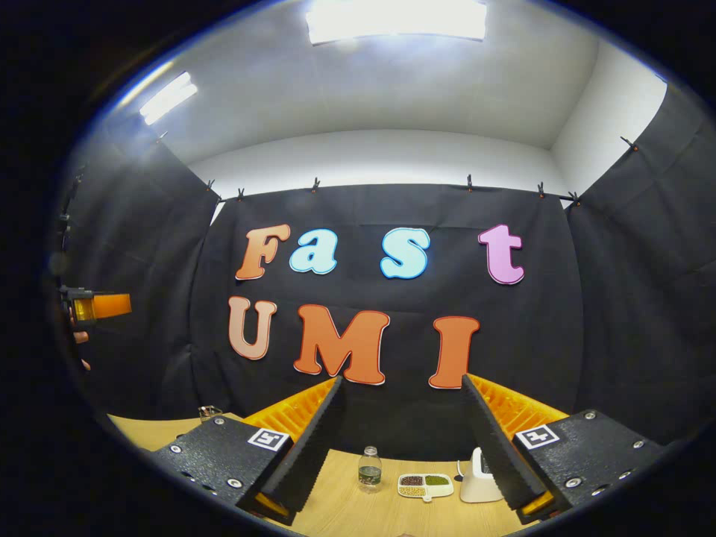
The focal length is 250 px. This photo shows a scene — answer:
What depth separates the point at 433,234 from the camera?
2.952 feet

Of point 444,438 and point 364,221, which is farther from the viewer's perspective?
point 364,221

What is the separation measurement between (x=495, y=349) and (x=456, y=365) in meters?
0.15

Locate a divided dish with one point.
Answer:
[425, 485]

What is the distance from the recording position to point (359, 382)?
0.73 m

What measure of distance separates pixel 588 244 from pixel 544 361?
57.3 centimetres

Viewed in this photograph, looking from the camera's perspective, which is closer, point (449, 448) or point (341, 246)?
point (449, 448)

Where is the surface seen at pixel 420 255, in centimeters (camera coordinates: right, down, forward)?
(22.4, -5.7, 86.9)

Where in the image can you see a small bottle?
(368, 470)

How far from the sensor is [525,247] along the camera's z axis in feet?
2.60

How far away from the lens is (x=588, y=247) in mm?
663

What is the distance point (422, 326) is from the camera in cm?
75.8

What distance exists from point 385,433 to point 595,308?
93.9 cm

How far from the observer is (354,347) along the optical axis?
779 mm

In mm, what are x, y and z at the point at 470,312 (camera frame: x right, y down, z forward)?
(374, 160, 744)

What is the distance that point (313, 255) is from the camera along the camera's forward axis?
38.28 inches

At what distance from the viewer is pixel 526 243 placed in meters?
0.80

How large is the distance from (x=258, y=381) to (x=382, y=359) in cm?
52.8
